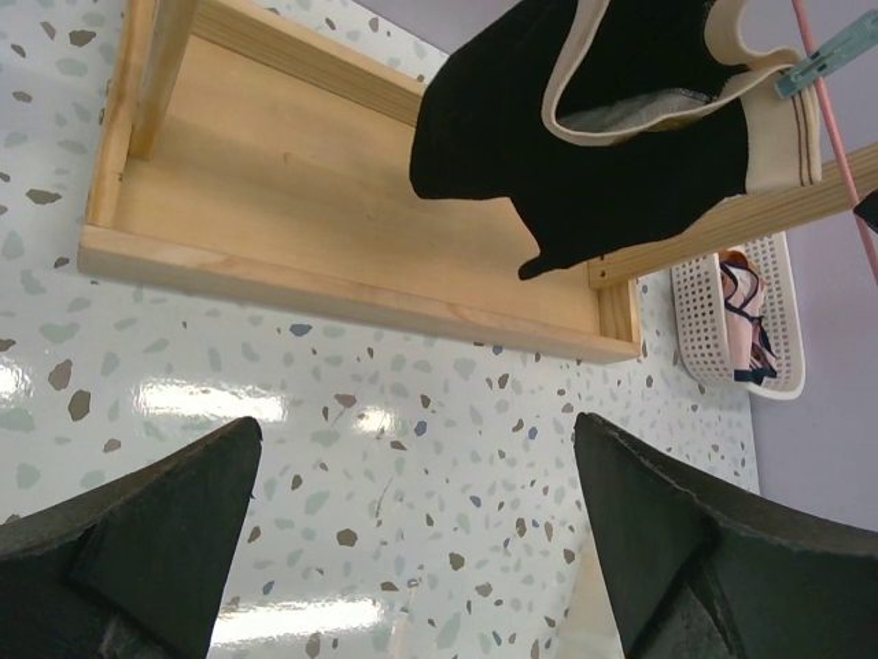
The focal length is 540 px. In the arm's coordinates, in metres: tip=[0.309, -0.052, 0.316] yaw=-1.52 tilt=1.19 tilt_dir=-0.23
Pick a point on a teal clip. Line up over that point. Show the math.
Teal clip: pixel (837, 58)
Going straight down, the gripper lands at: (199, 456)
Offset right in the picture ~ 0.204 m
Offset up in the picture ~ 0.183 m
Picture right, in the arm's axes = (cos(yaw), sin(yaw)) = (cos(-1.52), sin(-1.52)) = (0.051, -0.999)
Picture up, in the arm's axes = (-sin(yaw), cos(yaw)) = (0.999, 0.051)
Move = offset right * picture right + offset up * picture up = 0.204 * (0.051, -0.999) + 0.183 * (0.999, 0.051) = (0.193, -0.194) m
New position = tip + move = (0.309, -0.052) + (0.193, -0.194) = (0.502, -0.246) m
Distance to move = sqrt(0.193**2 + (-0.194)**2) = 0.274 m
Lined up to begin with (within 0.02 m)? 0.274 >= 0.02, so no
